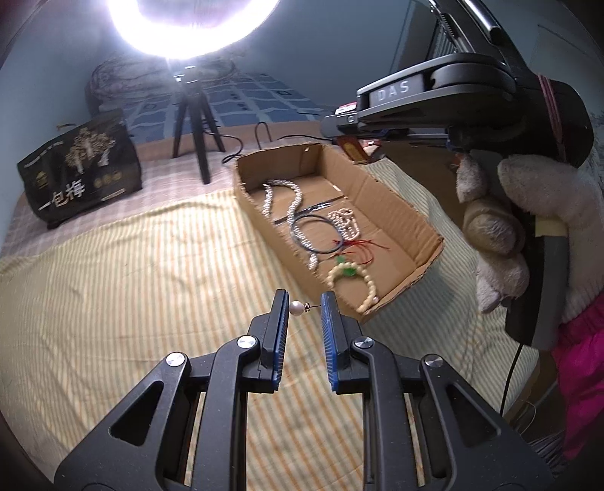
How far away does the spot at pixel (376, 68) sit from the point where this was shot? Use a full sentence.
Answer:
In camera coordinates, the spot at pixel (376, 68) has a depth of 1556 millimeters.
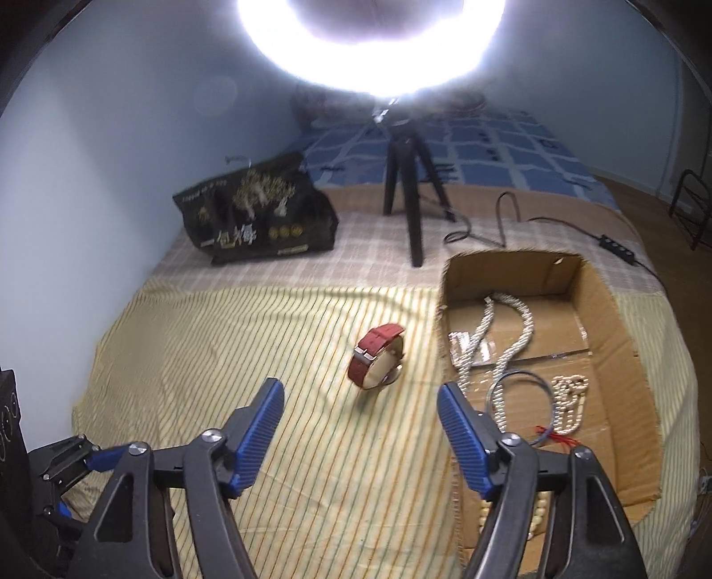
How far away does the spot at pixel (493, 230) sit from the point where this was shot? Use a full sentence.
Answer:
In camera coordinates, the spot at pixel (493, 230) has a depth of 347 millimeters.
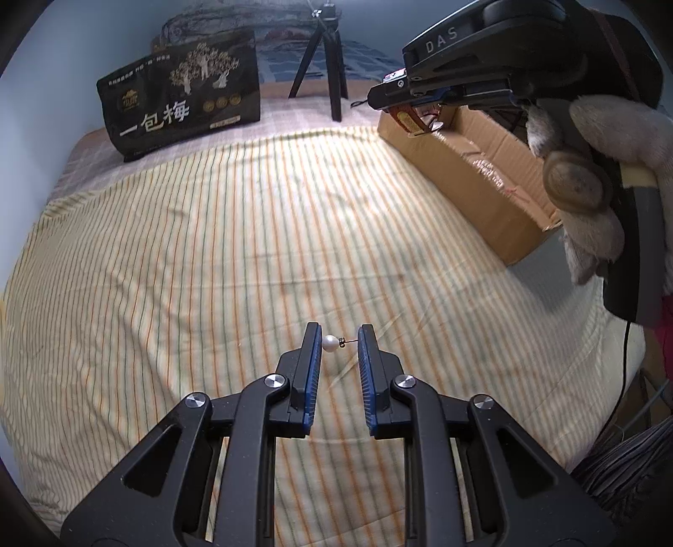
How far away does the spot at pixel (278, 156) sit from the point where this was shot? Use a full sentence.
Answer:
In camera coordinates, the spot at pixel (278, 156) has a depth of 277 millimeters.
